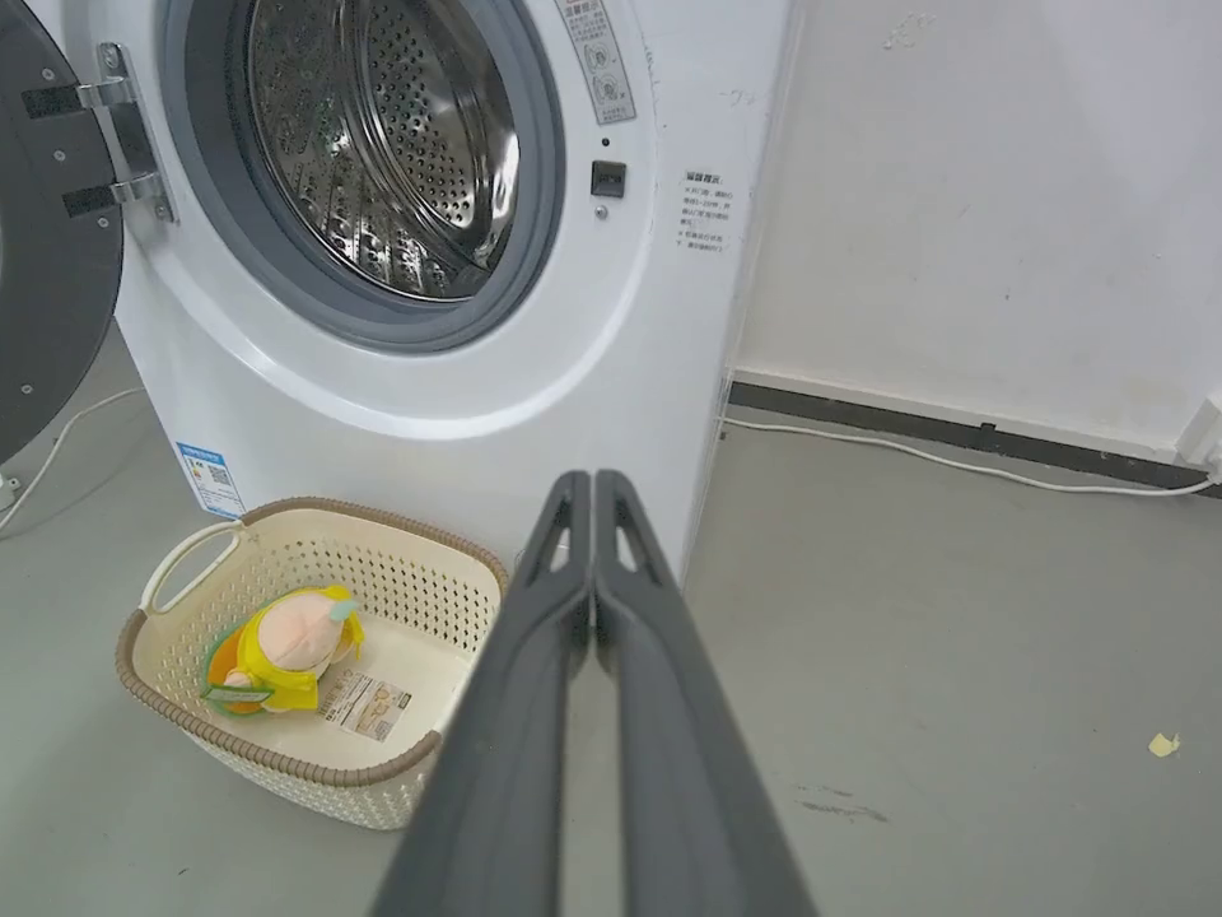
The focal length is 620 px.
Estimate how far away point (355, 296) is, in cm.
57.3
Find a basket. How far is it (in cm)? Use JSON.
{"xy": [424, 581], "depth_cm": 63.6}
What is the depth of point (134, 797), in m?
0.542
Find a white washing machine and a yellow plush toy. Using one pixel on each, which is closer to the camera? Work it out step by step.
White washing machine: at (329, 208), depth ≈ 57.8 cm
Yellow plush toy: at (301, 634), depth ≈ 52.5 cm
Compare the depths: 52.5 < 57.8
Answer: yellow plush toy
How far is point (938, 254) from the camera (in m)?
0.828
